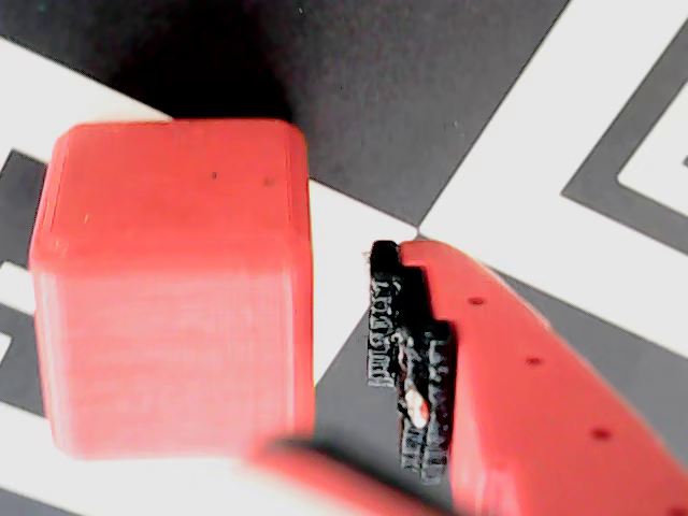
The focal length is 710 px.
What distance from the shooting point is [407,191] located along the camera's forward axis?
0.069 m

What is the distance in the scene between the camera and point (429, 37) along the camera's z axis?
6.2cm

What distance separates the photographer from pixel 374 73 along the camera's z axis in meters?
0.063

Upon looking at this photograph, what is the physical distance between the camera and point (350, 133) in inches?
2.59

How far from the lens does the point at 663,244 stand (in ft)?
0.240

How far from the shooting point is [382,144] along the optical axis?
0.066 m

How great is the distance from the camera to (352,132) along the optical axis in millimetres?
66

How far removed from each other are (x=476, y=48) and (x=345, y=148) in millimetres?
15

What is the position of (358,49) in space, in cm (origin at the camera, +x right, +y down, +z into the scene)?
(-0.1, -1.8, 6.2)

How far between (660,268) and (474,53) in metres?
0.032

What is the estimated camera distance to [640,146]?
68 mm

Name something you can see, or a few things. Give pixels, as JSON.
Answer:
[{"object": "red cube", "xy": [173, 284]}]

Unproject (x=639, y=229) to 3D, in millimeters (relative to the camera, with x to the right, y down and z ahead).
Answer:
(28, -3, 72)
